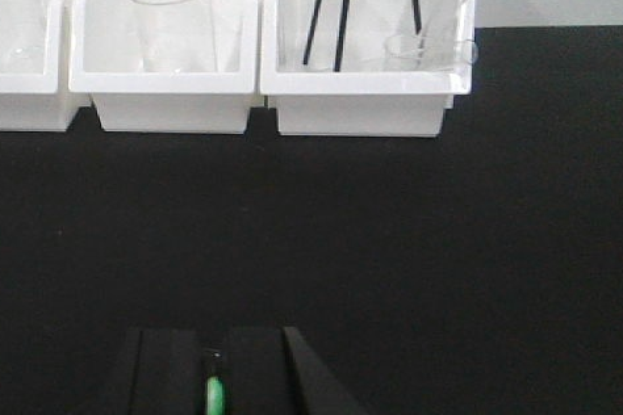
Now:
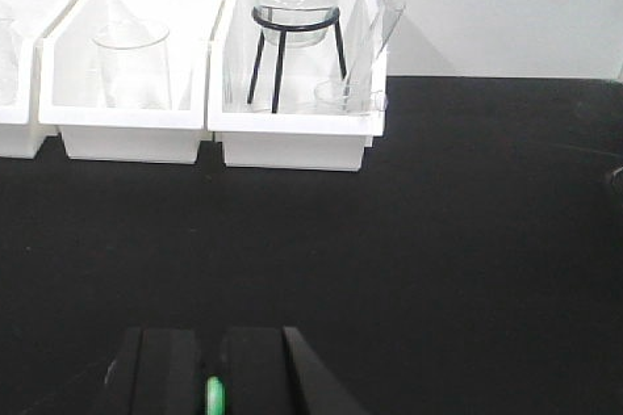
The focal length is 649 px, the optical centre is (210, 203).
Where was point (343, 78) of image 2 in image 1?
[418, 30]
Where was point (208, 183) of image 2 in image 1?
[259, 155]
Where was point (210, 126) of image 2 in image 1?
[263, 89]
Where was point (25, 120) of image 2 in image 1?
[54, 89]
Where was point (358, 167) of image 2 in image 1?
[436, 132]
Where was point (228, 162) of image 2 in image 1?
[282, 130]
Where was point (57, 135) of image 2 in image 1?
[90, 106]
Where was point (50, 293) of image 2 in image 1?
[82, 285]
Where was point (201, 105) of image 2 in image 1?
[252, 65]
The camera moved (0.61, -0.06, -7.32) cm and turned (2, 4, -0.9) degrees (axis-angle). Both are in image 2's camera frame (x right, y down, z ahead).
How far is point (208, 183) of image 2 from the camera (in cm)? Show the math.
In image 1: (259, 155)
Lens distortion: small
Without the rotation = (259, 155) rotated by (-2, -4, 0.9) degrees = (214, 178)
Shift in x = 214 − 208 = 6 px, too small to triangulate
Estimated depth ≈ 59.8 cm
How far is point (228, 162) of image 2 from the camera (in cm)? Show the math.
In image 1: (282, 130)
Lens distortion: small
Without the rotation = (282, 130) rotated by (-2, -4, 0.9) degrees = (237, 154)
Shift in x = 237 − 228 = 9 px, too small to triangulate
Estimated depth ≈ 61.8 cm
